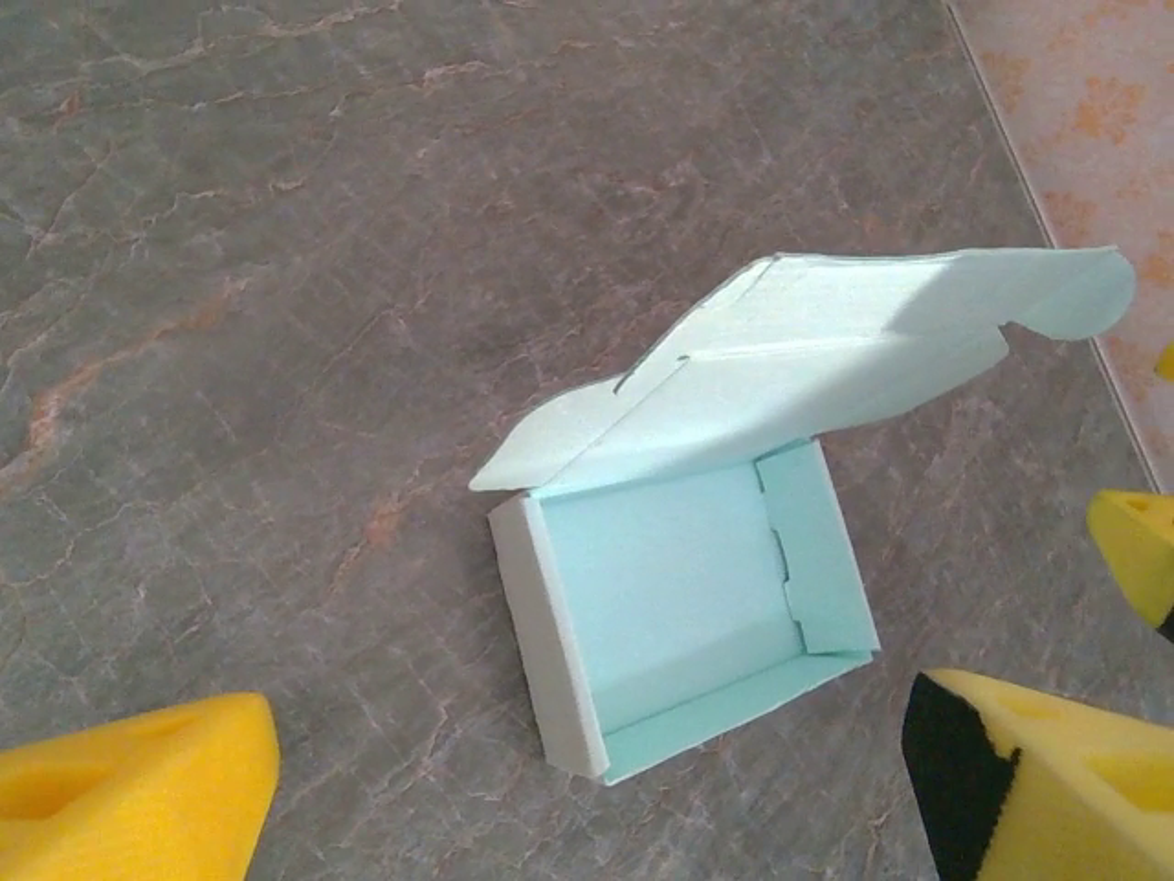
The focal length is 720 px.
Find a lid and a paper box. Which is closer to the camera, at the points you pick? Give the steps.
Lid: pixel (813, 344), depth ≈ 19.7 cm
Paper box: pixel (679, 564), depth ≈ 33.1 cm
Comparison: 19.7 < 33.1
Answer: lid
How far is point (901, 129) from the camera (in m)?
0.505
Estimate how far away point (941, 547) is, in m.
0.420
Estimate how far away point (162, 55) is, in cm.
27.9
